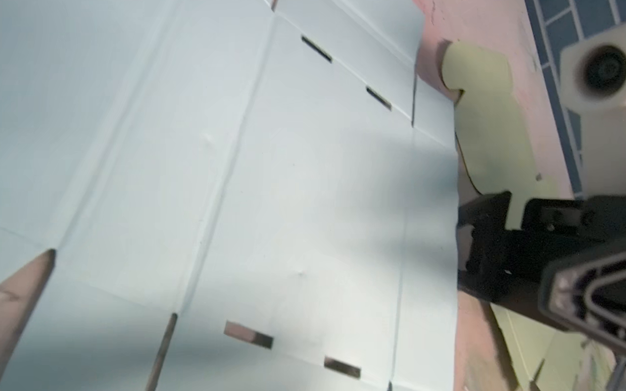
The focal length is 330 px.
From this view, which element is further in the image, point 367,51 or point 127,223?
point 367,51

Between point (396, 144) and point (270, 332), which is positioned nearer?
point (270, 332)

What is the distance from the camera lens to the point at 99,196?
0.331ft

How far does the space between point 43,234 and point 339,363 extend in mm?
121

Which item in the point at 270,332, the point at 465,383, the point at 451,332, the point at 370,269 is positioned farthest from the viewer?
the point at 465,383

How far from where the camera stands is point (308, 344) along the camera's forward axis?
0.134 metres

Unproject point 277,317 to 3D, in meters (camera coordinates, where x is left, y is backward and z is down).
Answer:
(0.015, -0.128, 0.047)

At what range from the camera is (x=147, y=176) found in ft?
0.372

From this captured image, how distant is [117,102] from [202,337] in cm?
8.1

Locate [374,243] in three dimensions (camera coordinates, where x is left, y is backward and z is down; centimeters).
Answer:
(-3.1, -17.8, 2.5)

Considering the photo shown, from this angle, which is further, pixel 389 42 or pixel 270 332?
pixel 389 42

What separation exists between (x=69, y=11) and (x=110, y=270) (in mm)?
83

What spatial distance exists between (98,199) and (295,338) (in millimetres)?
87

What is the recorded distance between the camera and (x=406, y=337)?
0.568 ft

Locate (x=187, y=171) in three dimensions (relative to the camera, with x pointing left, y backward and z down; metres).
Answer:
(0.048, -0.124, -0.008)

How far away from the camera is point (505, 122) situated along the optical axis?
0.416 meters

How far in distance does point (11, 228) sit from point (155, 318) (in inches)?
1.82

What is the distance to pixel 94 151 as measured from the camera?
104mm

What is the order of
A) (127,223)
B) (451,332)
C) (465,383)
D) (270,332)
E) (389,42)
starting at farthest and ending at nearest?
1. (389,42)
2. (465,383)
3. (451,332)
4. (270,332)
5. (127,223)

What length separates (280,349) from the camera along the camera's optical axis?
0.125 m

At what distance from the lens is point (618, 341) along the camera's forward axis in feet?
0.416

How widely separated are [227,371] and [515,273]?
0.650ft

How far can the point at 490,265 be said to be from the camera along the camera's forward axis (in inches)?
8.88
